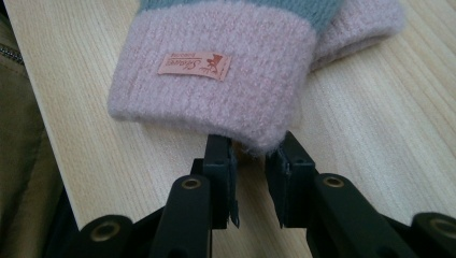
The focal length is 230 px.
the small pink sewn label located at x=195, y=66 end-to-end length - 0.028 m
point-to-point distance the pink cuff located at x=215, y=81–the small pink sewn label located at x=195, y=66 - 0.011 m
